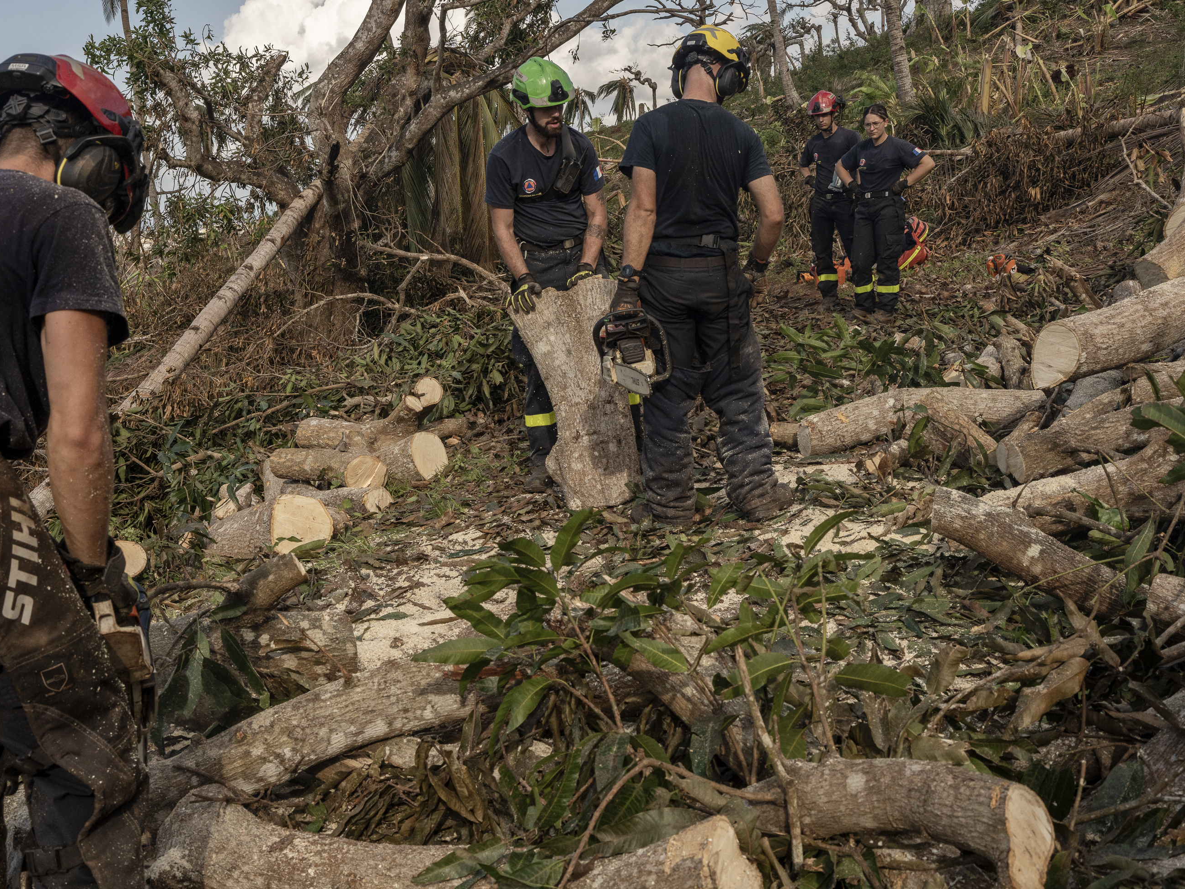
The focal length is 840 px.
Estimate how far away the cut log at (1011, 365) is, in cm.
522.3
